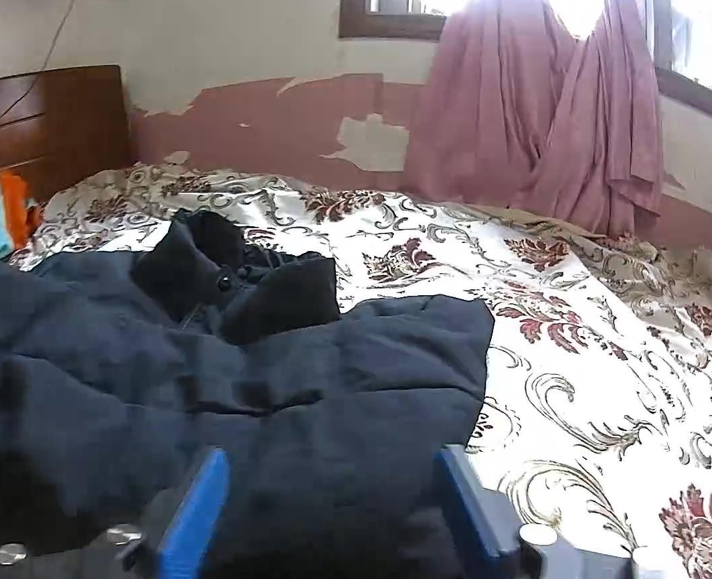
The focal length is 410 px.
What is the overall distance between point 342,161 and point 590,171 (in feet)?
2.297

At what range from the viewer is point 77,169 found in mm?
1174

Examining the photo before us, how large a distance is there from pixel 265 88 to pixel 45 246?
0.813 metres

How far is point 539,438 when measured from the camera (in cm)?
28.0

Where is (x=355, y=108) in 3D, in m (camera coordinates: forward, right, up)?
(1.126, 0.006, 0.535)

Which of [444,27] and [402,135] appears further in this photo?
[402,135]

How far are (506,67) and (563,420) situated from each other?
2.922ft

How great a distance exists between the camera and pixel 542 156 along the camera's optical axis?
91.4 centimetres

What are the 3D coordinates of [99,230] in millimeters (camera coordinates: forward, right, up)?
(903, -650, 174)

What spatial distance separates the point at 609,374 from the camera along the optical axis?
0.370m

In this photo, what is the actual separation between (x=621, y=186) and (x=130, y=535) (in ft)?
3.584

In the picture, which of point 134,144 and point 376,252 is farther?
point 134,144

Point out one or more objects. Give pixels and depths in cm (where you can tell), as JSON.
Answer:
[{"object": "floral bedspread", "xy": [624, 331], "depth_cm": 47.0}, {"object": "large dark navy padded jacket", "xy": [223, 378]}]

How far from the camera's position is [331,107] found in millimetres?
1151

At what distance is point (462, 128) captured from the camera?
98.4 centimetres

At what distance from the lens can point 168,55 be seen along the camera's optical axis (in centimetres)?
124.4

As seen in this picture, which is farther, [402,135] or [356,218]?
[402,135]

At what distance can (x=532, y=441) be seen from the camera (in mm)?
278
